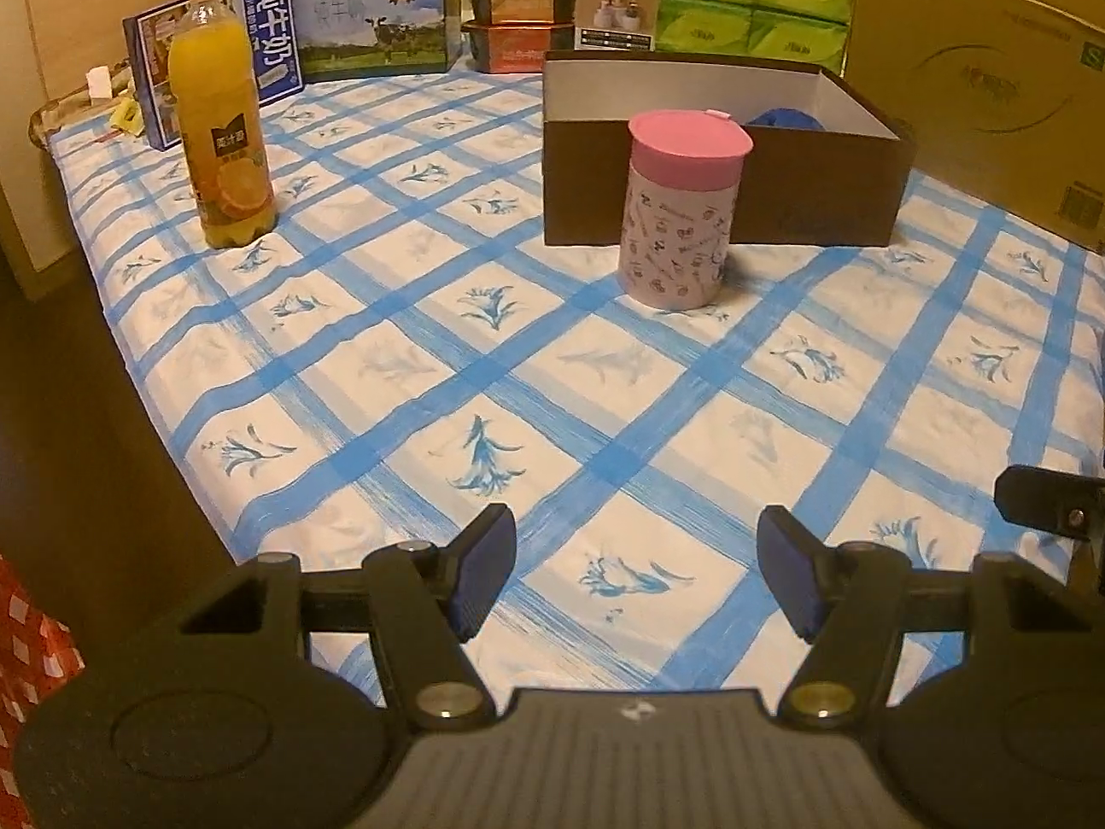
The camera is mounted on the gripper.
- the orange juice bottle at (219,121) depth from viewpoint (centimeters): 45.1
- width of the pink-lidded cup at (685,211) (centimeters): 7.9
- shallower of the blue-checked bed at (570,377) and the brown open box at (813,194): blue-checked bed
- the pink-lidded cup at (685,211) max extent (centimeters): 15.4
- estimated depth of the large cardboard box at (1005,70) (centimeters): 58.5
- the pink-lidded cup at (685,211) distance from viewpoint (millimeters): 434
